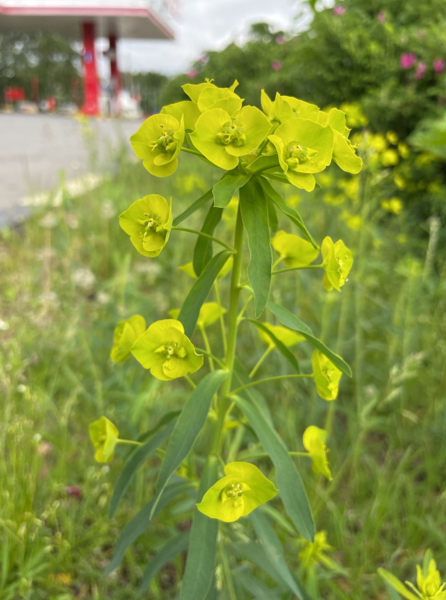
Operator: Roughly how far is the narrow green leaf at (188, 427) from the green stem at (230, 335) in the actual scene (inches)? Round it. Just the number.
Robot: 2
Operator: The yellow bract at (237, 493) — how wide is it in reality (inches)? Round it. Just the number.
Robot: 1
Operator: Looking at this picture, how long is the green leaf blade at (282, 469) (inches)? Round it. Just the number.
Robot: 3
Operator: The yellow bract at (237, 493) is how far from the camera (inches)? Round it. Just the number.
Robot: 11
